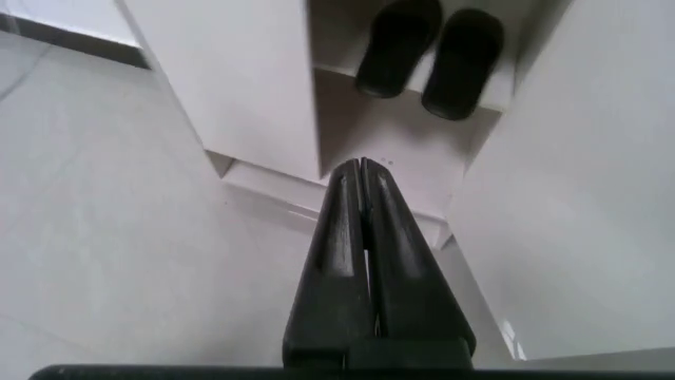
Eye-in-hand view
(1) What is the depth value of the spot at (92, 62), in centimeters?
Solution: approximately 114.1 centimeters
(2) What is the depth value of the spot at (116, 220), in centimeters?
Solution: approximately 89.0 centimeters
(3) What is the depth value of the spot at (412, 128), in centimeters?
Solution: approximately 79.0 centimeters
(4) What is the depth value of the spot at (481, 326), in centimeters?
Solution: approximately 74.4 centimeters
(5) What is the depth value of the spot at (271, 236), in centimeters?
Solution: approximately 85.3 centimeters
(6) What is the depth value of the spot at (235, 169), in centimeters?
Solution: approximately 90.4 centimeters
